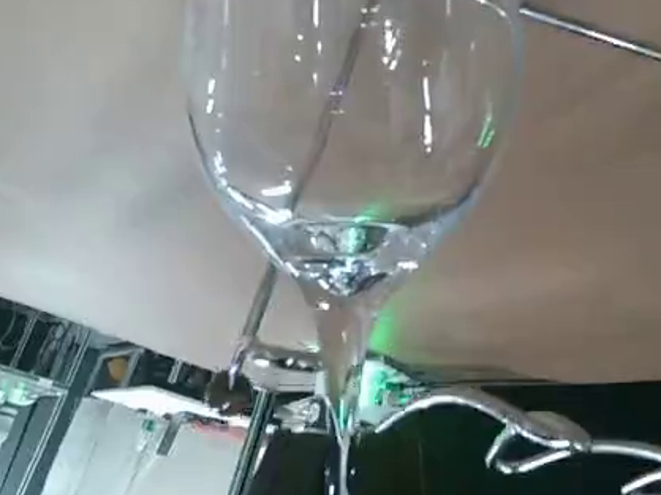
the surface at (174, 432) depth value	360cm
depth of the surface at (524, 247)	59cm
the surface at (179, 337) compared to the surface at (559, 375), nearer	the surface at (559, 375)
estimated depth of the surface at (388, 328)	94cm
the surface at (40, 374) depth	446cm
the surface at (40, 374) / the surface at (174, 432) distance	144cm
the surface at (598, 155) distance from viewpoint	43cm
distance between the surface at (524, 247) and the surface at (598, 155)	17cm
